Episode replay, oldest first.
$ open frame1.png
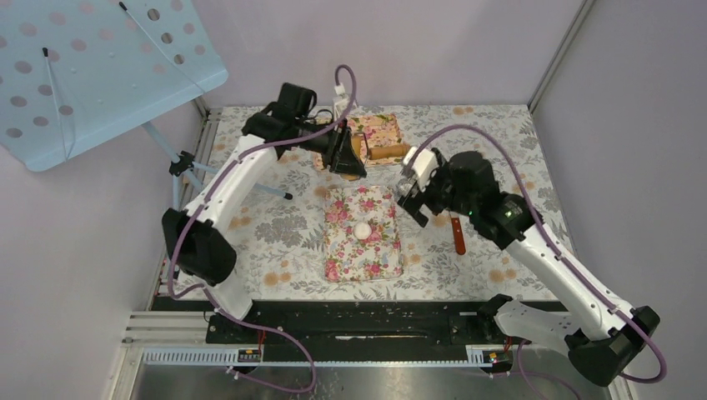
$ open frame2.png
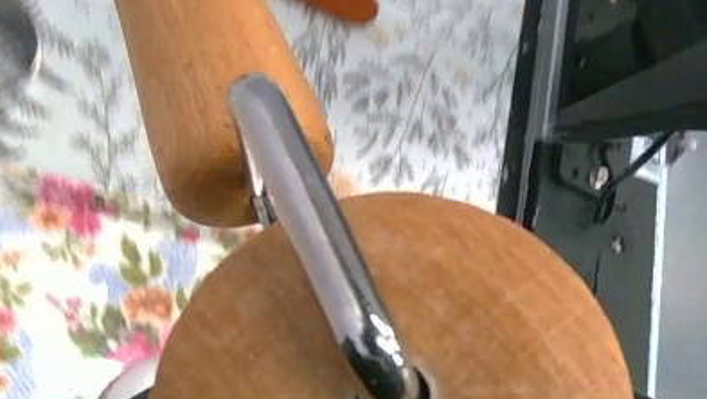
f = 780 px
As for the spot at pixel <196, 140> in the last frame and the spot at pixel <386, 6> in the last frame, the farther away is the spot at pixel <386, 6> in the last frame.
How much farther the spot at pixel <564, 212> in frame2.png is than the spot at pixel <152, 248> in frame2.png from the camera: 5.4 inches.
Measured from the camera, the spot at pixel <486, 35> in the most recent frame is 22.4 inches away.
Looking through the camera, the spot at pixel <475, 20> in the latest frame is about 22.3 inches away.
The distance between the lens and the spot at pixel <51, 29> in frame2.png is 16.7 inches.
